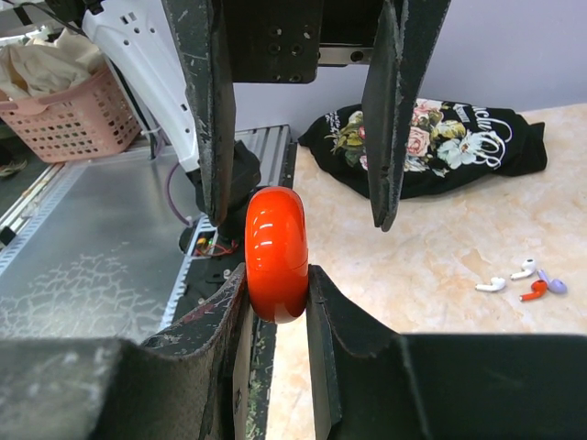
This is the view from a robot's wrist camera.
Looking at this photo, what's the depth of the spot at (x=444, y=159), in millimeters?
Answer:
about 541 millimeters
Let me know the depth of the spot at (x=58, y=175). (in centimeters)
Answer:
about 82.6 centimeters
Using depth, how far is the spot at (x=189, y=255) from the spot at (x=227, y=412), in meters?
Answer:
about 0.488 meters
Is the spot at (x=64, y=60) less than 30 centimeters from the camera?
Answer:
no
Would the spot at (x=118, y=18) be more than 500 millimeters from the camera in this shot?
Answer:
no
